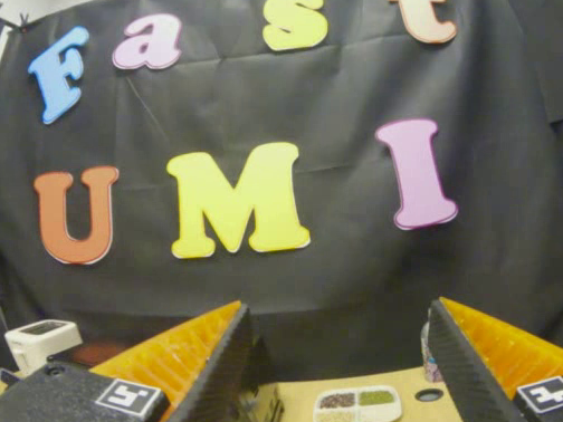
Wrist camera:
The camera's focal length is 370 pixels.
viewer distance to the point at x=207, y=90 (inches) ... 35.2
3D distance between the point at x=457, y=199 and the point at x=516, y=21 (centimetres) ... 65.9
